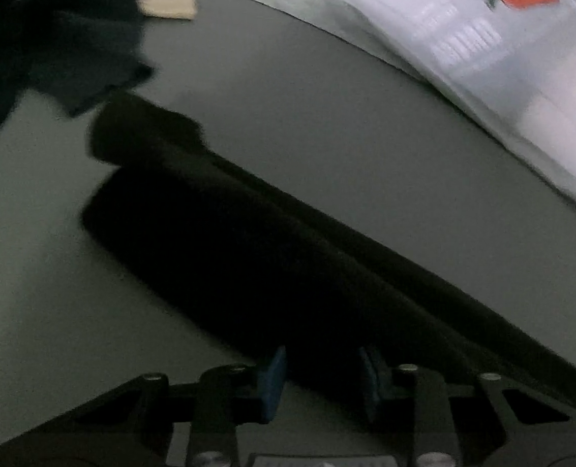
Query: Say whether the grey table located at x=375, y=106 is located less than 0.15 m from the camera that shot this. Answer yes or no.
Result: No.
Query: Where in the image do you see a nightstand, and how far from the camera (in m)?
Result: I can't tell, because I don't see any nightstand.
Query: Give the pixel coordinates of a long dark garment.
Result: x=247, y=259
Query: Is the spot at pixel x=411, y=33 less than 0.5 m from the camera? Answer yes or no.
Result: Yes.
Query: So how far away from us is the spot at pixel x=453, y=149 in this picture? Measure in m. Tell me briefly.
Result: The spot at pixel x=453, y=149 sits about 0.310 m away.
